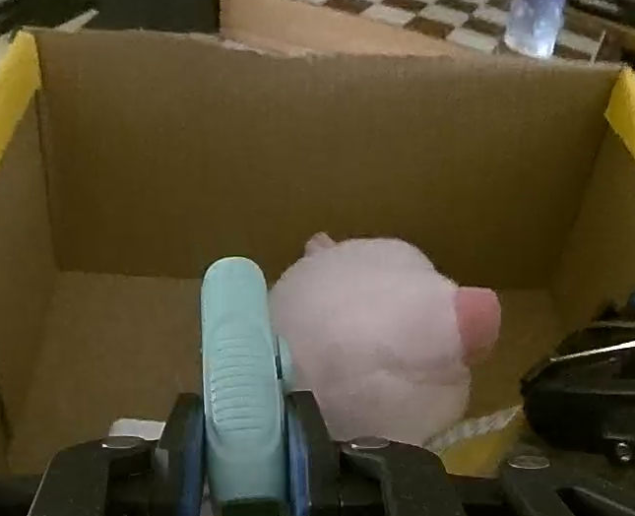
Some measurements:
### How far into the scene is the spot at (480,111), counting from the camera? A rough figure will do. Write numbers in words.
Two hundred seventy-two millimetres

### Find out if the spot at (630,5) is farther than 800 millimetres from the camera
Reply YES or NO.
NO

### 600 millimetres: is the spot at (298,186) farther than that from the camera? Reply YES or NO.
NO

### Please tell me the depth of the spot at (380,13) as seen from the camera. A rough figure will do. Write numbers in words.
Four hundred seventy-nine millimetres

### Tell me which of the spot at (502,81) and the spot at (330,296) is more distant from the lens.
The spot at (502,81)

